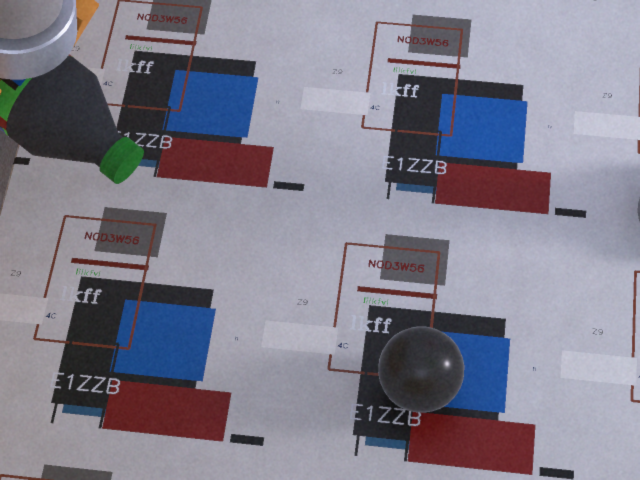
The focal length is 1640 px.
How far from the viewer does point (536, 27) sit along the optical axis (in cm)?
149.1

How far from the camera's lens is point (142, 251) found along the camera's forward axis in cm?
137.0

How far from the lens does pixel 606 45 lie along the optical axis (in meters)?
1.478

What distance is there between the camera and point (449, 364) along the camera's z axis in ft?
4.075

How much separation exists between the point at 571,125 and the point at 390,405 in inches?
12.47

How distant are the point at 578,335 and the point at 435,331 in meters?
0.135

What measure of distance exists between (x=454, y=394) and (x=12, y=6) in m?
0.470

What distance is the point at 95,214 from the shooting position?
1391mm

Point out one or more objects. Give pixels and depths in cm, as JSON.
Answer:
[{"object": "ball", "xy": [421, 369], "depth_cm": 123.5}]

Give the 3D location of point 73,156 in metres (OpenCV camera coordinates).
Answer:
(-0.166, -0.056, 1.102)

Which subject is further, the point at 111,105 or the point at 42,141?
the point at 111,105

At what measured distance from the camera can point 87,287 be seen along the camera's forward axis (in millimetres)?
1352

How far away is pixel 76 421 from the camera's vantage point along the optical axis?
1287 mm

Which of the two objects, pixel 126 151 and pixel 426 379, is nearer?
pixel 126 151

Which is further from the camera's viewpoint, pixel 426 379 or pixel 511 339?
pixel 511 339

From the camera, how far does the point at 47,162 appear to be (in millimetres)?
1420

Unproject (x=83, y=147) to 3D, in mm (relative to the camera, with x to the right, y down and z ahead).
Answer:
(-158, -62, 1095)

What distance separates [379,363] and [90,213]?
29.7cm
